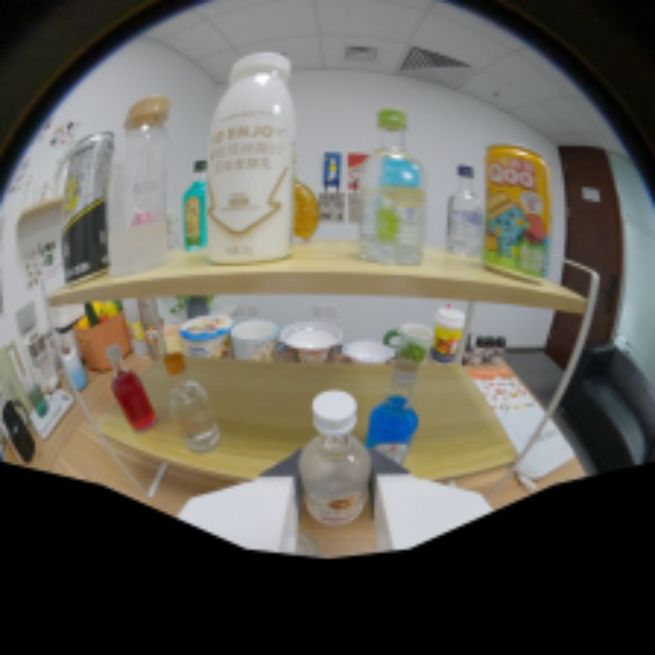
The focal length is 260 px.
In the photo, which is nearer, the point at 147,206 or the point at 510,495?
the point at 147,206

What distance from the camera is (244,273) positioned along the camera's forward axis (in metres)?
0.112

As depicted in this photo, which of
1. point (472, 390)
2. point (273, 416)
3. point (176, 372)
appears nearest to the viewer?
point (176, 372)

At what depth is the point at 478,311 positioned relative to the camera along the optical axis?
204.3 cm

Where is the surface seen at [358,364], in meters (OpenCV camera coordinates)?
(0.043, 0.049, 0.359)

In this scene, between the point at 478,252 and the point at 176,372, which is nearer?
the point at 176,372

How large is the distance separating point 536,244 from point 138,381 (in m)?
0.354

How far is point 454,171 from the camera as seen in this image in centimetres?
156.2

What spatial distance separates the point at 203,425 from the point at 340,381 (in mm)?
180

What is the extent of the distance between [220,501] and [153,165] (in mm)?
198

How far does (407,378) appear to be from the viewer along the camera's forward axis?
168mm

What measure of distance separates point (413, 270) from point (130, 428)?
0.317m

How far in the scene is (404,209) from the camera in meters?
0.118

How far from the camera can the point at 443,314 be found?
0.606 m

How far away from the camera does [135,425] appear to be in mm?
201

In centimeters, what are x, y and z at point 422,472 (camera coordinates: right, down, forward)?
(8.4, 12.6, 18.9)

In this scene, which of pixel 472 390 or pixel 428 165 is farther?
pixel 428 165

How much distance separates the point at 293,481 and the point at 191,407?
0.127 metres

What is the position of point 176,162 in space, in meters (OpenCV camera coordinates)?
(-0.999, -1.109, 1.181)

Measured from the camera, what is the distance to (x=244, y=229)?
0.390 ft

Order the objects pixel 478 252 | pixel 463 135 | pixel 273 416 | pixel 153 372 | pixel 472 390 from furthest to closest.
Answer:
pixel 463 135, pixel 153 372, pixel 472 390, pixel 273 416, pixel 478 252

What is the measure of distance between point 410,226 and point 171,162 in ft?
5.778

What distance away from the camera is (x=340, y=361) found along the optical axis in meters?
0.669
